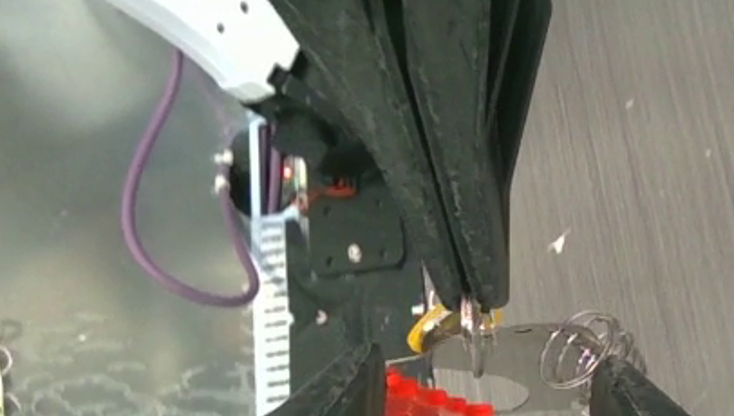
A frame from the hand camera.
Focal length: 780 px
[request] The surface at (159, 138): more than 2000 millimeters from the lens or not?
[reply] No
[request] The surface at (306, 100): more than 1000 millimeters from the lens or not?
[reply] No
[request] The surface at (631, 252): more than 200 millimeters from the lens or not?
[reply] Yes
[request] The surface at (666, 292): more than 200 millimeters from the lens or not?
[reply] Yes
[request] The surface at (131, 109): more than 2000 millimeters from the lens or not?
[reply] No
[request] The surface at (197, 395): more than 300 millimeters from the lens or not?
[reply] Yes
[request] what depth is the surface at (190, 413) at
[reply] 577 millimeters
